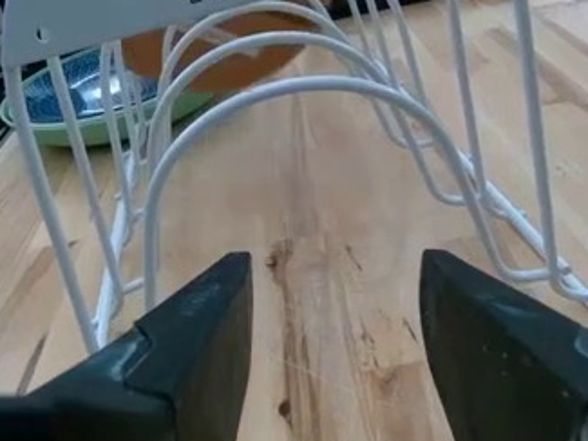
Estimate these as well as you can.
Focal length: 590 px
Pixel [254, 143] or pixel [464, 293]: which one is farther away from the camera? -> Pixel [254, 143].
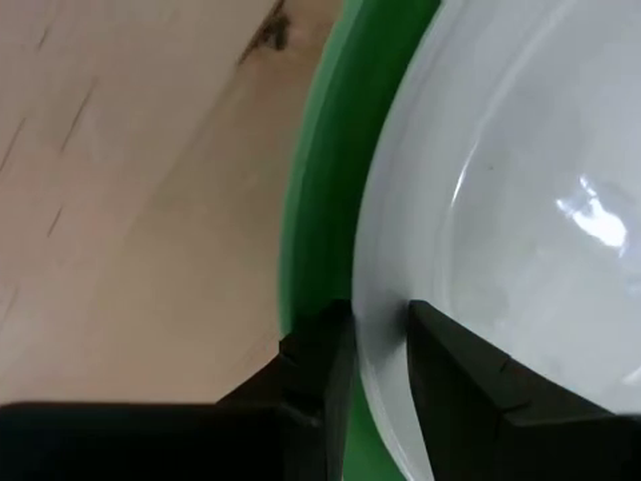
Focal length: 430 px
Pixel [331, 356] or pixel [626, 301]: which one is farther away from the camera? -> Pixel [626, 301].
